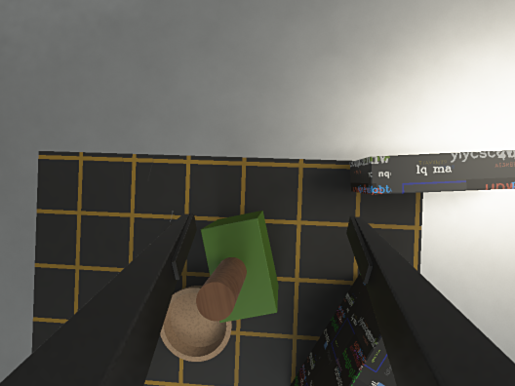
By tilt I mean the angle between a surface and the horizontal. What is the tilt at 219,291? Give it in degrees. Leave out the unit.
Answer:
0
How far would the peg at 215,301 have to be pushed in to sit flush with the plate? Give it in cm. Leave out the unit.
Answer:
5
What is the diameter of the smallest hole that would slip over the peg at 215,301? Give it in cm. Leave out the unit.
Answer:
2
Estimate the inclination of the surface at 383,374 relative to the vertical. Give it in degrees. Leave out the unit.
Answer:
90
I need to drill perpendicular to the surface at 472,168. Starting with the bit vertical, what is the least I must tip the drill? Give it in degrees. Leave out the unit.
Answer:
0
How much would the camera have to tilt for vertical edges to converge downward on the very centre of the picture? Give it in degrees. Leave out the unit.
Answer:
6
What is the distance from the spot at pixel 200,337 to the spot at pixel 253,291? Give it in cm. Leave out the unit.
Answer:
11
